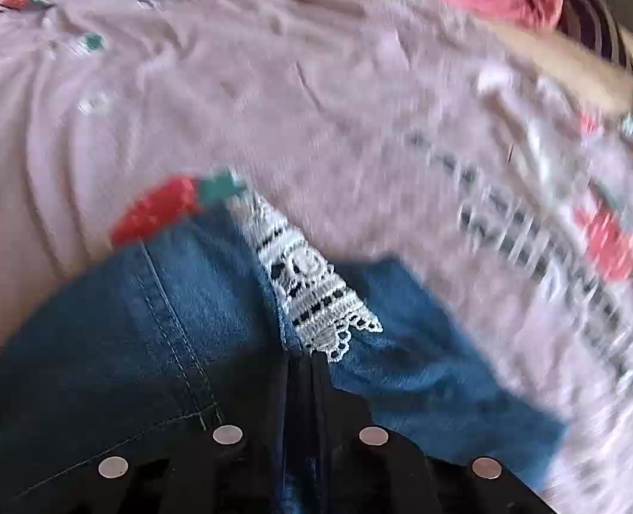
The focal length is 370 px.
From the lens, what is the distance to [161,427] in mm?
87

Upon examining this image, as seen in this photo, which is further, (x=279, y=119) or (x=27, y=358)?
(x=279, y=119)

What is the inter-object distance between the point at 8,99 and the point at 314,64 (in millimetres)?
266

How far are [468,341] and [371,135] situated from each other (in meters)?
0.146

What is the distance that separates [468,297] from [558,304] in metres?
0.064

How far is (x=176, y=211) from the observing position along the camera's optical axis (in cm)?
17.4

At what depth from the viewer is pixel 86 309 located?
4.26 inches

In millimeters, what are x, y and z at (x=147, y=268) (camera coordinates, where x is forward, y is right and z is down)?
(116, -58, 3)

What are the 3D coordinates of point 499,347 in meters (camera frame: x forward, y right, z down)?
(0.152, 0.086, 0.041)

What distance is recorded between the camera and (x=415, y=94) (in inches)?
10.31

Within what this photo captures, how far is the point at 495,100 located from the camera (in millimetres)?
290

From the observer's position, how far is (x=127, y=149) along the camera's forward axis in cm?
19.7

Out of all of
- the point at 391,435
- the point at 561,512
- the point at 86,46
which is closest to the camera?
the point at 391,435

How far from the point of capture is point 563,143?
273mm

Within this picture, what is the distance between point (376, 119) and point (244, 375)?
194 mm

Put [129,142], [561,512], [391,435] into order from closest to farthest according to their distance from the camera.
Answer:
[391,435] → [561,512] → [129,142]

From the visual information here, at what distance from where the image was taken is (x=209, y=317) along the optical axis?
0.113 m

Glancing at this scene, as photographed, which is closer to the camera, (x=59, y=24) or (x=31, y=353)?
(x=31, y=353)

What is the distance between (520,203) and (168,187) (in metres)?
0.214

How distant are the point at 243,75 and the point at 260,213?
6.84 inches

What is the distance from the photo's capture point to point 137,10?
12.99 inches

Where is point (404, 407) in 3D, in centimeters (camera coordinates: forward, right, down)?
(11.6, 3.1, 5.1)

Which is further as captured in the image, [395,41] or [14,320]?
[395,41]
